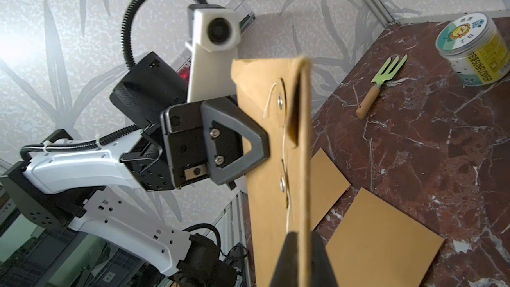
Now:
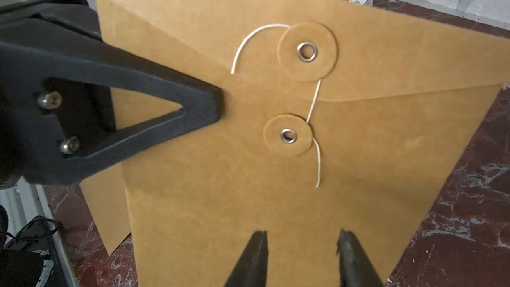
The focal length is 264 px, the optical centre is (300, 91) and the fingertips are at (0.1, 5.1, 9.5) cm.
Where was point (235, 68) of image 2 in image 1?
[267, 114]
